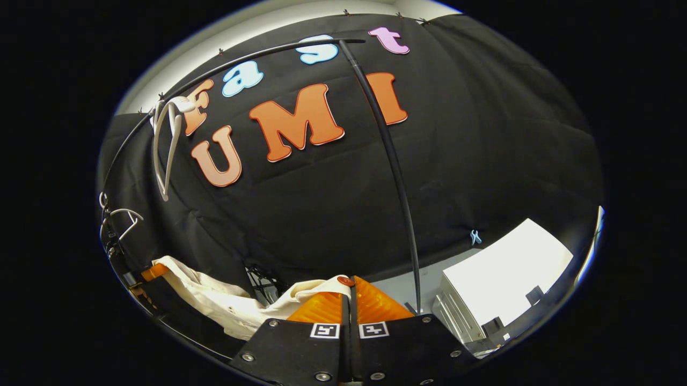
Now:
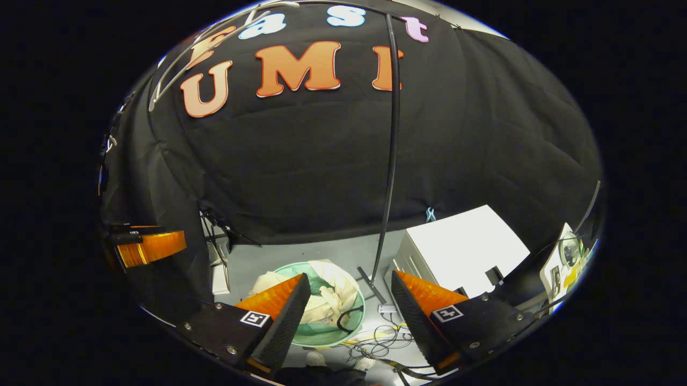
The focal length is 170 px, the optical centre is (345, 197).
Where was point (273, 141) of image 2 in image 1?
[300, 201]
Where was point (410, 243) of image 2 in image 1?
[449, 283]
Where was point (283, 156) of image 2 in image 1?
[313, 214]
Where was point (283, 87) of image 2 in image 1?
[290, 148]
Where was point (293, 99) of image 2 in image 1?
[305, 158]
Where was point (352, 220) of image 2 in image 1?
[397, 260]
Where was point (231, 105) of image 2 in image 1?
[248, 172]
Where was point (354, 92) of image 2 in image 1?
[361, 136]
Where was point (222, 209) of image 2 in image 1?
[267, 265]
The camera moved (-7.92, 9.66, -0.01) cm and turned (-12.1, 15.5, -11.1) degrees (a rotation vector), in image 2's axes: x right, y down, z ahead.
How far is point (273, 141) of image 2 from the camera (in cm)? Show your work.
In image 1: (300, 201)
Lens distortion: too large to triangulate
Depth by eye ≈ 71.4 cm
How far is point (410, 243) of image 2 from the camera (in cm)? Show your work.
In image 1: (449, 283)
Lens distortion: too large to triangulate
Depth by eye ≈ 59.6 cm
